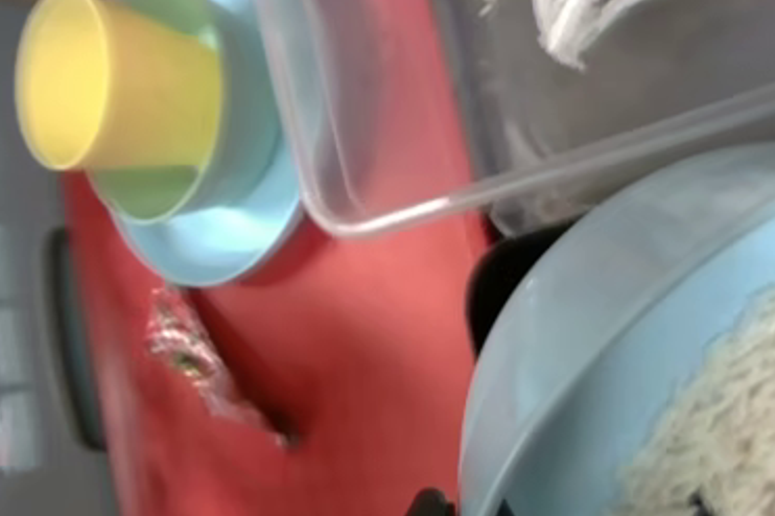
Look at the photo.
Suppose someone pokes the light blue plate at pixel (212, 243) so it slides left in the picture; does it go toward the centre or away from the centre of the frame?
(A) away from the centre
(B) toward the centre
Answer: (A)
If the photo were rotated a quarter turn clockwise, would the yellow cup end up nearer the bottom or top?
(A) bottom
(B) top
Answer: (B)
